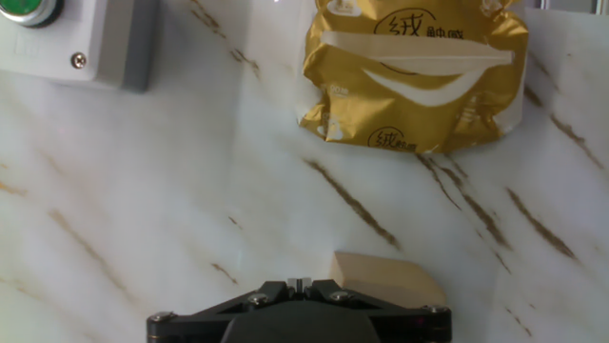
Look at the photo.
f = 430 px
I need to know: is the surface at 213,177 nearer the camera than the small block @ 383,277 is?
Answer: nope
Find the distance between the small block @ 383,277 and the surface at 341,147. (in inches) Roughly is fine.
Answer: It comes to 4in.
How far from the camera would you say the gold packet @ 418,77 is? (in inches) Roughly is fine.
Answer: It's roughly 9in from the lens.
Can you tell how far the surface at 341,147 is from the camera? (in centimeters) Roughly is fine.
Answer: I'd say 29cm.
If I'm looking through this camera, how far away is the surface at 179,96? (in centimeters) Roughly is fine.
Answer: Roughly 29cm.
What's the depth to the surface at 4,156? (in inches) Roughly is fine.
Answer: 11in from the camera.
